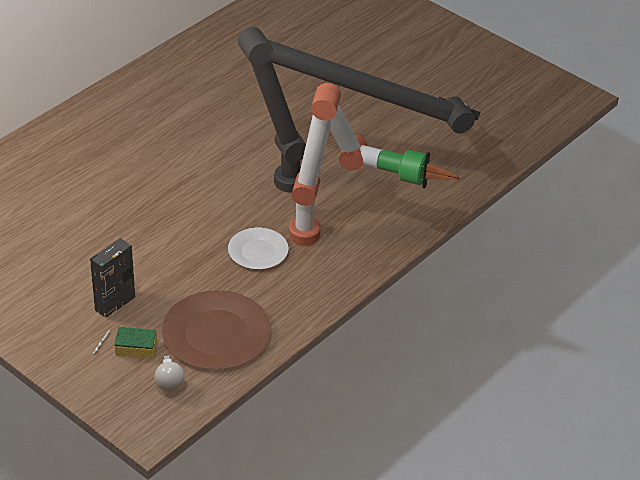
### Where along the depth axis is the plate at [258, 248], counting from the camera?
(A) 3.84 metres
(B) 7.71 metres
A

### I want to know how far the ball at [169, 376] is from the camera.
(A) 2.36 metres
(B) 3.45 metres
B

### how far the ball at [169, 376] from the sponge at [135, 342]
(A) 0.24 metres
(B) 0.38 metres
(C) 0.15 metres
C

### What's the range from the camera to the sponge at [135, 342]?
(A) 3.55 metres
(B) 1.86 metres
A

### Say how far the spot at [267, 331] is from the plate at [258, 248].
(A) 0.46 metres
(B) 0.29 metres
B

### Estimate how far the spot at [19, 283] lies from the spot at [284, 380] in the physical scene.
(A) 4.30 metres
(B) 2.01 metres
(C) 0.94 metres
C

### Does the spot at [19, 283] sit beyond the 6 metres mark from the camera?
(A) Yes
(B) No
B

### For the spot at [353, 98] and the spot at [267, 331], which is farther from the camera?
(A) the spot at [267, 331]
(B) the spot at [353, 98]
B

